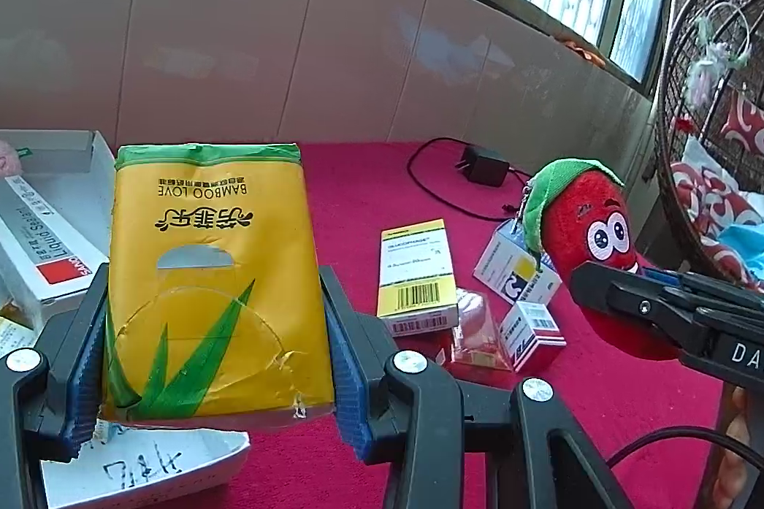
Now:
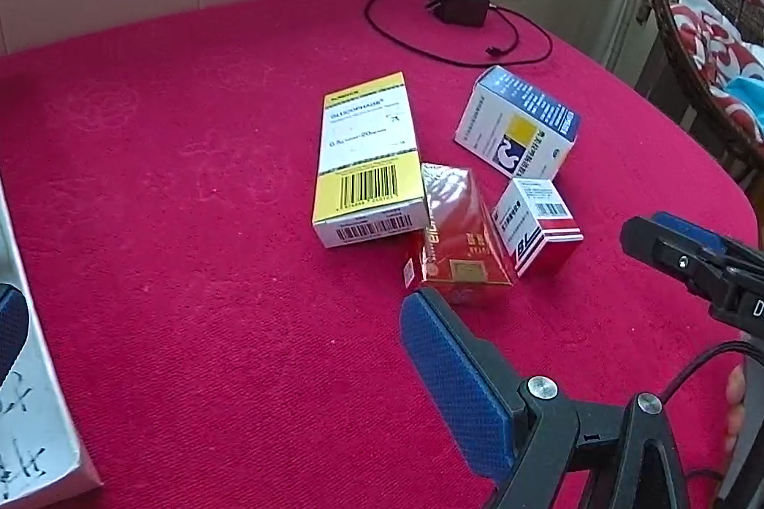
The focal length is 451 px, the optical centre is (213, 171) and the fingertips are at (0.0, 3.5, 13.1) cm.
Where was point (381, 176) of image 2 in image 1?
[428, 289]
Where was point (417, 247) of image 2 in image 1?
[448, 341]
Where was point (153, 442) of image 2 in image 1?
[264, 454]
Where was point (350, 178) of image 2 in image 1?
[404, 289]
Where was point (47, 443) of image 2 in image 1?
[184, 448]
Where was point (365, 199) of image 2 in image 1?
[416, 304]
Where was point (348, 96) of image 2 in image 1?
[402, 232]
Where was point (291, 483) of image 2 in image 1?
[360, 489]
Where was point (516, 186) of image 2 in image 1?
[518, 307]
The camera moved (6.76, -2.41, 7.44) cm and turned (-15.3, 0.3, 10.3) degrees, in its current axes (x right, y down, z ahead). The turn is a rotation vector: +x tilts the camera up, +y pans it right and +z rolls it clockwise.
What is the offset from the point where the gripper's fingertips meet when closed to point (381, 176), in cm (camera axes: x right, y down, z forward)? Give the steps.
Same point in image 1: (428, 289)
Lens distortion: too large to triangulate
Depth by eye ≈ 21.0 cm
Right of the camera ≈ 8.2 cm
Down from the camera ≈ 0.2 cm
Offset = (right, down, depth) - fingertips = (8.2, 0.2, 21.0) - (0.0, 3.5, 13.1) = (8.2, -3.3, 7.9) cm
Between the fingers? no
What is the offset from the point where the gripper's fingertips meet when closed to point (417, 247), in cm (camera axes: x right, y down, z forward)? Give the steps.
Same point in image 1: (448, 341)
Lens distortion: too large to triangulate
Depth by eye ≈ 19.9 cm
Right of the camera ≈ 9.8 cm
Down from the camera ≈ 3.7 cm
Offset = (right, down, depth) - fingertips = (9.8, 3.7, 19.9) - (0.0, 3.5, 13.1) = (9.8, 0.2, 6.8) cm
Between the fingers? no
